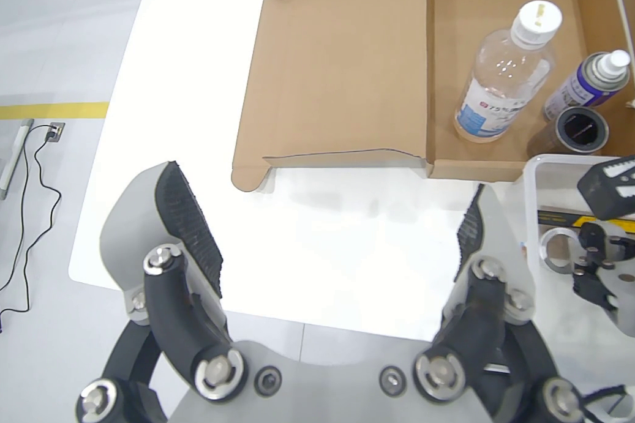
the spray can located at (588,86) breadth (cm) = 4
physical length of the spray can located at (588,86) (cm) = 10
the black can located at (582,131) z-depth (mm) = 295
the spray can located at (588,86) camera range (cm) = 28
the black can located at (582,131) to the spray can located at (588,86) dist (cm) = 5
